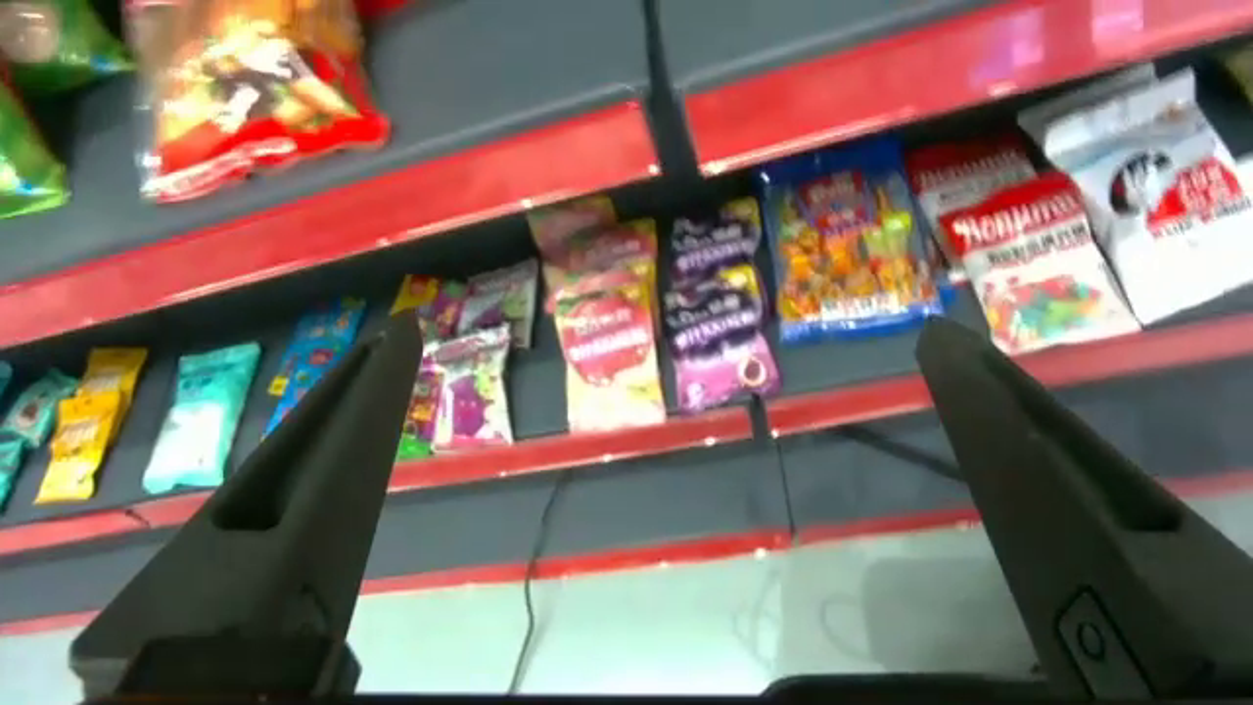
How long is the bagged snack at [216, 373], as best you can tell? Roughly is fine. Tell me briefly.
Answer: About 19 centimeters, I think.
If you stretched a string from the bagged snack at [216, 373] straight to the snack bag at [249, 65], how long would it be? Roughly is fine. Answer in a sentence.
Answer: It's about 63 centimeters.
